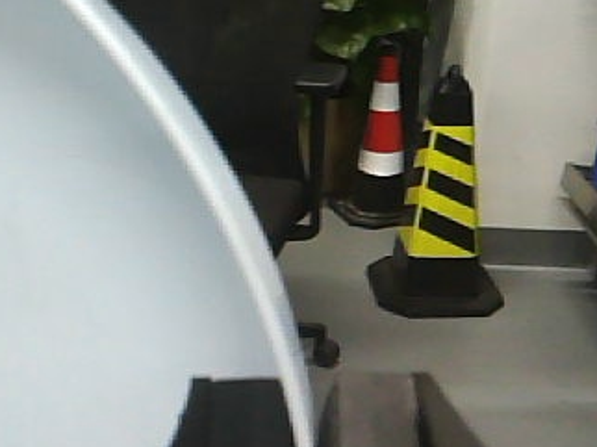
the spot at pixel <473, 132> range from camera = 226.1 centimeters
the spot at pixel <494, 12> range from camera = 233.2 centimeters
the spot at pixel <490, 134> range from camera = 245.1 centimeters
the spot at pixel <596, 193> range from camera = 217.4 centimeters
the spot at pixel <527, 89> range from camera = 239.3 centimeters
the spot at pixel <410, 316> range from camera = 231.6 centimeters
